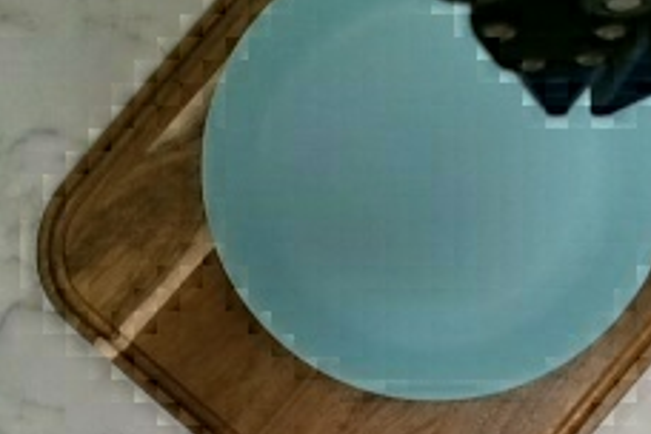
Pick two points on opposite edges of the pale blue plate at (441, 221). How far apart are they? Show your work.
Real size ≈ 24.5 cm
Opposite edges: (213, 110), (630, 298)
Size in pixels = √((630 − 213)² + (298 − 110)²) = 457 px
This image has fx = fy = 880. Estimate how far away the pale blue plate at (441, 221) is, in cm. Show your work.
Distance from the camera = focal length × real size / size in pixels = 880 × 24.5 / 457 = 47.2 cm
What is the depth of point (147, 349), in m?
0.49
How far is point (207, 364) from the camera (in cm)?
49.1
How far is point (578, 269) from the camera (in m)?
0.47
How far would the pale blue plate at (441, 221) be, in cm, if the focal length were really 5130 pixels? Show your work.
Distance from the camera = focal length × real size / size in pixels = 5130 × 24.5 / 457 = 275.0 cm
